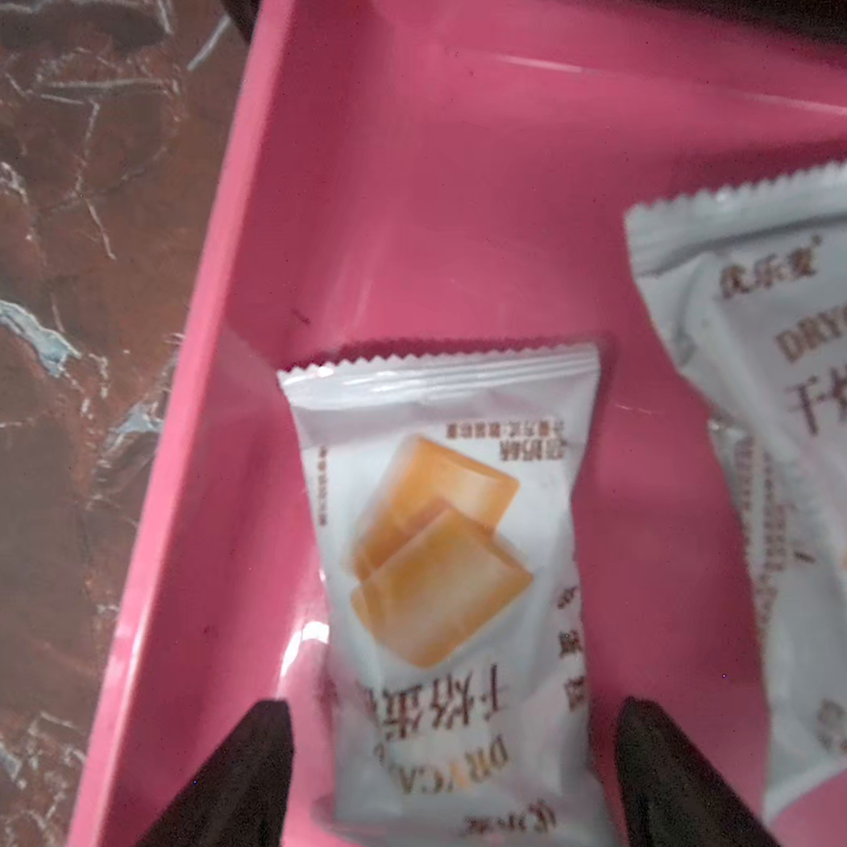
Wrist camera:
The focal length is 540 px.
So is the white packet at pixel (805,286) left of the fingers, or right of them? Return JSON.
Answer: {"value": "right"}
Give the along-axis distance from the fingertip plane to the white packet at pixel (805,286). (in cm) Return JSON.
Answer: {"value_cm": 1.5}
